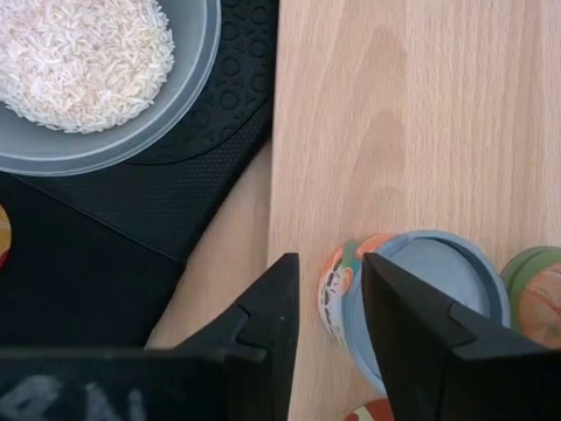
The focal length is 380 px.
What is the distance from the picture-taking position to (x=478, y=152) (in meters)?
0.209

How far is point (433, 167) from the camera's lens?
0.206m

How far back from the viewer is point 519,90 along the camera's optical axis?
0.704 ft

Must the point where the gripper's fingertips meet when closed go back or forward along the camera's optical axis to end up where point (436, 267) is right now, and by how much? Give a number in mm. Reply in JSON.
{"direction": "forward", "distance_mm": 34}

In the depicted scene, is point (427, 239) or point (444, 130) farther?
point (444, 130)

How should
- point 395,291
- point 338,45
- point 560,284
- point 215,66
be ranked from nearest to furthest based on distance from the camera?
point 395,291 → point 560,284 → point 338,45 → point 215,66

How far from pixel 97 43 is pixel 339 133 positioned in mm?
145

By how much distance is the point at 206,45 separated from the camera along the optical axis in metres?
0.184

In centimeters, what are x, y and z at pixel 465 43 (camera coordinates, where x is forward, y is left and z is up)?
(21.4, -10.8, 9.7)

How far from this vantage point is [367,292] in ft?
0.313

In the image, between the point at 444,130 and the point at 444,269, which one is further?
the point at 444,130

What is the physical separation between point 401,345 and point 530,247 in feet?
0.579

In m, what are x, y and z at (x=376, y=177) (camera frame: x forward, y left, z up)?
(0.202, -0.052, 0.018)

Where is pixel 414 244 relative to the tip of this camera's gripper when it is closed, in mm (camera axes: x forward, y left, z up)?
(33, -36, 5)

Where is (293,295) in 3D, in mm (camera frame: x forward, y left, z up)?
(80, -3, -18)

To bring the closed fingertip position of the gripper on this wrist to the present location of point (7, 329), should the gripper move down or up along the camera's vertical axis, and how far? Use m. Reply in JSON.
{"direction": "down", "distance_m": 0.044}

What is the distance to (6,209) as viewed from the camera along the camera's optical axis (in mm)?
212

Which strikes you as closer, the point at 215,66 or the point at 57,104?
the point at 57,104

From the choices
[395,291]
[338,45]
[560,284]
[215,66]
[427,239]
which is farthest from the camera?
[215,66]

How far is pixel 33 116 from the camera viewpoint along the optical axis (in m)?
0.208

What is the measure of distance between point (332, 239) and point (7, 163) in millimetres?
156

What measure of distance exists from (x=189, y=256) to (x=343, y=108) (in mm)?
122

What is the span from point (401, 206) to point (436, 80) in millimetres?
76

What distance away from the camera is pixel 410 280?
0.274 ft

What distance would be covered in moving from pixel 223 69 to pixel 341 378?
187 millimetres

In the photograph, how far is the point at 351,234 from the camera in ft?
0.650

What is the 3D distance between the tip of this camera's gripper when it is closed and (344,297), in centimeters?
4.2
